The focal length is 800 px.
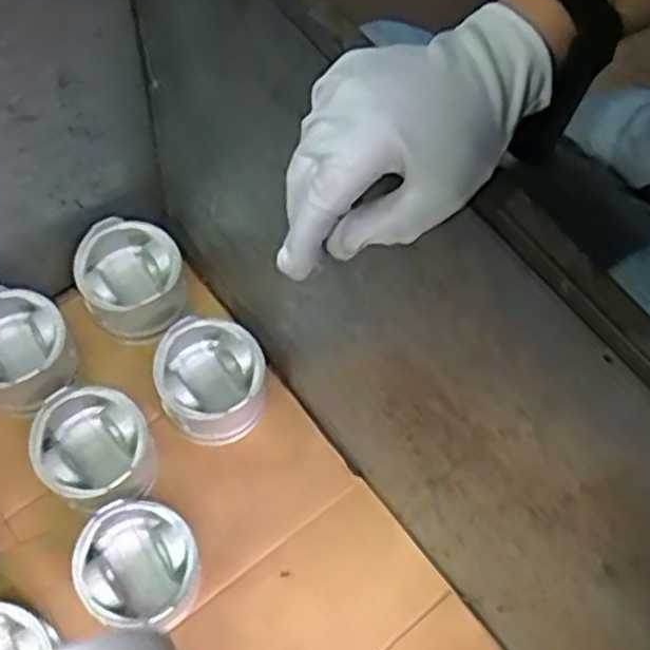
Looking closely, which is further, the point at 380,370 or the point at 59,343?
the point at 59,343

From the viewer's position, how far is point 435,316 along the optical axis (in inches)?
19.49

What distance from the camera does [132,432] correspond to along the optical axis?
732mm

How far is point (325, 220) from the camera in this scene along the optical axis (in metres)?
0.386

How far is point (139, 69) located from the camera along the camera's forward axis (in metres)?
0.677

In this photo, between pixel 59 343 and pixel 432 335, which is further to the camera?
pixel 59 343

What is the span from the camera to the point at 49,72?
617mm

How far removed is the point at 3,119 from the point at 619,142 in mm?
459

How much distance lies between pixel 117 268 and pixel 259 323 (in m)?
0.160

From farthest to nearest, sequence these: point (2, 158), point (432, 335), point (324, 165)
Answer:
point (2, 158) > point (432, 335) > point (324, 165)

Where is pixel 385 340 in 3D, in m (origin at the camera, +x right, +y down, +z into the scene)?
(0.043, 0.011, 0.577)

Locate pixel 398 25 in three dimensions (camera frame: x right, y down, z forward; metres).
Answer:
(0.050, -0.203, 0.547)

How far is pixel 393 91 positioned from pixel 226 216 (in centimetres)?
35.4

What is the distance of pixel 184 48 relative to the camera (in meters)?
0.552

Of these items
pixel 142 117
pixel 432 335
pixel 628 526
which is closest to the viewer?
pixel 628 526

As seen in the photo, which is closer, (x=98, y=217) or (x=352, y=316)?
(x=352, y=316)

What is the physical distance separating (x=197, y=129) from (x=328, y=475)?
1.186 ft

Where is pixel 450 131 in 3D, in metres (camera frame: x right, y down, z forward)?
(0.056, -0.087, 0.363)

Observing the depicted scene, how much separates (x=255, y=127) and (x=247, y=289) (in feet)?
0.855

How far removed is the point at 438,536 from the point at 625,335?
15.52 inches

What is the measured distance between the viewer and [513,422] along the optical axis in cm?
48.3

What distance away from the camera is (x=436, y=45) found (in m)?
0.382

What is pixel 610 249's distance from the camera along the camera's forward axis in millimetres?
467
